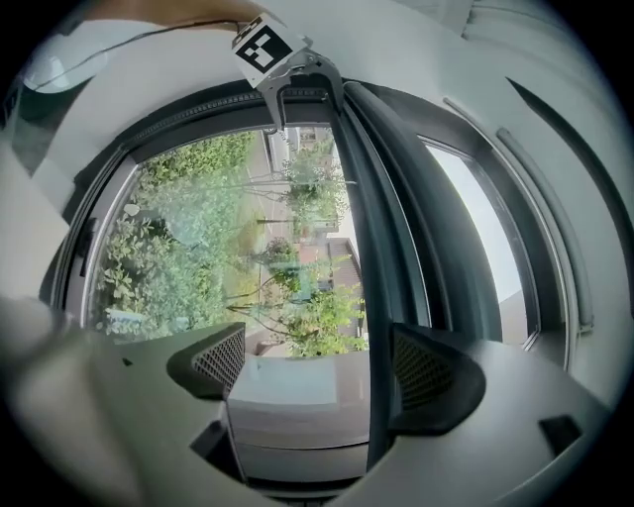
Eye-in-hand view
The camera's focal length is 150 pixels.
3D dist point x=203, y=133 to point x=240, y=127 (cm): 11.5
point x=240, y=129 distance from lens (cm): 32.4
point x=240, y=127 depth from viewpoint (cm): 32.1
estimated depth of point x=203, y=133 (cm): 30.6
